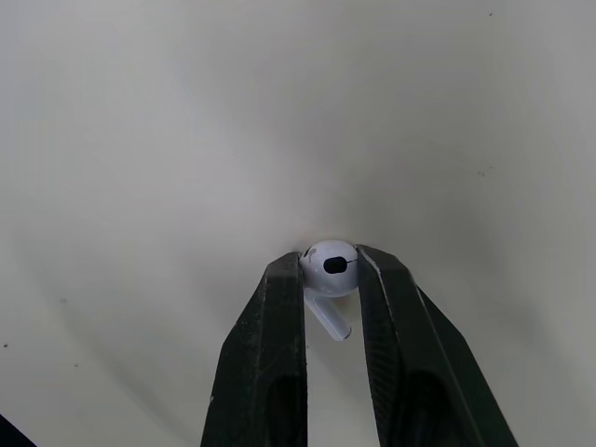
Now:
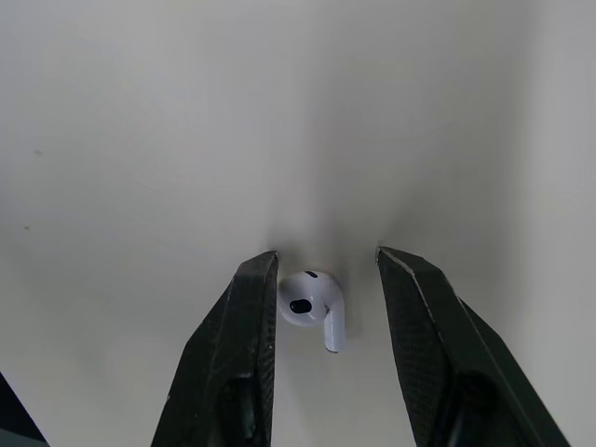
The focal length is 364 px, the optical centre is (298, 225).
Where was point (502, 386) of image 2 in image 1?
on the gripper
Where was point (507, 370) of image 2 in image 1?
on the gripper
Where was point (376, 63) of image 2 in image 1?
out of view
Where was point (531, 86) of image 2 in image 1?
out of view
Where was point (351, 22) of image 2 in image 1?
out of view
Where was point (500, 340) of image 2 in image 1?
on the gripper
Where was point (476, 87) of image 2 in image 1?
out of view
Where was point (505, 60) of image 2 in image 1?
out of view
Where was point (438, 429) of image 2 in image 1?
on the gripper
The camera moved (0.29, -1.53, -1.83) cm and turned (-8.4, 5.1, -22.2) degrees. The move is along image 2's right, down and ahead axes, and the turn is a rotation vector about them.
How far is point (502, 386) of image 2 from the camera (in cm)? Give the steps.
Same point in image 1: it moves with the camera, so can't triangulate
Estimated depth ≈ 5.9 cm
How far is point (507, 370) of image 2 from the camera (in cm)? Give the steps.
Same point in image 1: it moves with the camera, so can't triangulate
Estimated depth ≈ 6.0 cm
